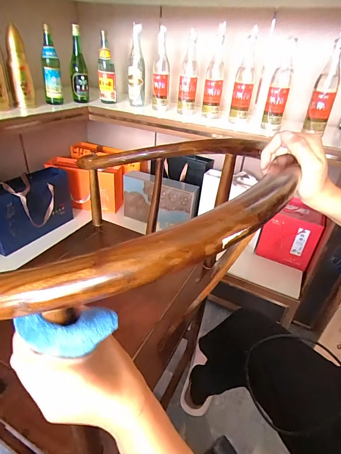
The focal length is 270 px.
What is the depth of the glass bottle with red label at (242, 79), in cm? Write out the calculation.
Endpoints: (253, 25), (237, 121)
True size ≈ 33.5 cm
Size in the image = √((253 − 237)² + (121 − 25)²) = 97 px
Depth = focal length × true size ÷ size in the image = 270 × 33.5 ÷ 97 = 93.2 cm
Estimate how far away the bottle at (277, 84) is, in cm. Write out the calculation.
Endpoints: (292, 37), (268, 131)
True size ≈ 31.9 cm
Size in the image = √((292 − 268)² + (131 − 37)²) = 97 px
Depth = focal length × true size ÷ size in the image = 270 × 31.9 ÷ 97 = 88.8 cm
